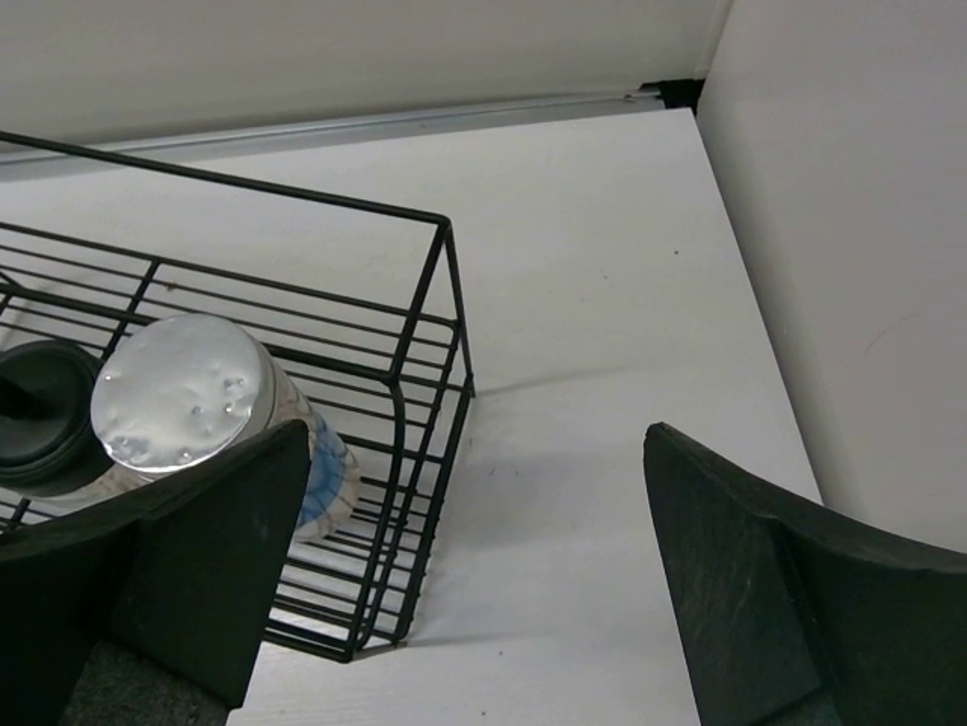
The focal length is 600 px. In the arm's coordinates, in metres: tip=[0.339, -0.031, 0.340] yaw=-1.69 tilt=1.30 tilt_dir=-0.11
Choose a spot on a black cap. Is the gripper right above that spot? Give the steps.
Black cap: at (52, 452)
Going straight down, the gripper lands at: (502, 563)
Offset right in the image ≈ -0.168 m
Offset up in the image ≈ 0.016 m
Image right, in the arm's axes = (cos(yaw), sin(yaw)) = (cos(-1.69), sin(-1.69)) = (-0.119, -0.993)
Image up, in the arm's axes = (-sin(yaw), cos(yaw)) = (0.993, -0.119)
Move = offset right × image right + offset up × image up = -0.168 × (-0.119, -0.993) + 0.016 × (0.993, -0.119) = (0.036, 0.165) m
New position = tip + move = (0.339, -0.031) + (0.036, 0.165) = (0.375, 0.134) m
Length of the move = √(0.036² + 0.165²) = 0.169 m
Lined up (within 0.02 m)? 0.169 ≥ 0.02, so no
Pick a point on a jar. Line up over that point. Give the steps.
Jar: at (192, 386)
Going straight down, the gripper lands at: (502, 563)
Offset right in the image ≈ -0.095 m
Offset up in the image ≈ 0.027 m
Image right, in the arm's axes = (cos(yaw), sin(yaw)) = (cos(-1.69), sin(-1.69)) = (-0.119, -0.993)
Image up, in the arm's axes = (-sin(yaw), cos(yaw)) = (0.993, -0.119)
Move = offset right × image right + offset up × image up = -0.095 × (-0.119, -0.993) + 0.027 × (0.993, -0.119) = (0.038, 0.091) m
New position = tip + move = (0.339, -0.031) + (0.038, 0.091) = (0.377, 0.060) m
Length of the move = √(0.038² + 0.091²) = 0.099 m
Lined up to begin with (within 0.02 m)? 0.099 ≥ 0.02, so no
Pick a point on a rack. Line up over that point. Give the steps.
Rack: at (330, 601)
Going straight down, the gripper lands at: (502, 563)
Offset right in the image ≈ -0.127 m
Offset up in the image ≈ -0.027 m
Image right, in the arm's axes = (cos(yaw), sin(yaw)) = (cos(-1.69), sin(-1.69)) = (-0.119, -0.993)
Image up, in the arm's axes = (-sin(yaw), cos(yaw)) = (0.993, -0.119)
Move = offset right × image right + offset up × image up = -0.127 × (-0.119, -0.993) + (-0.027) × (0.993, -0.119) = (-0.012, 0.129) m
New position = tip + move = (0.339, -0.031) + (-0.012, 0.129) = (0.327, 0.098) m
Length of the move = √((-0.012)² + 0.129²) = 0.130 m
Lined up to begin with (within 0.02 m)? 0.130 ≥ 0.02, so no
